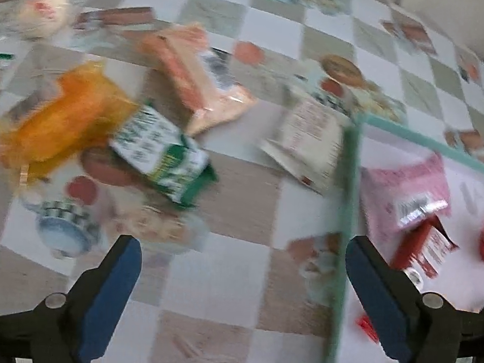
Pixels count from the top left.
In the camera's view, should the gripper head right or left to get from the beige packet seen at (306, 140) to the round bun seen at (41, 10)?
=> Left.
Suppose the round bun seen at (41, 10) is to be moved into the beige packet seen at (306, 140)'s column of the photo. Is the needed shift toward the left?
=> No.
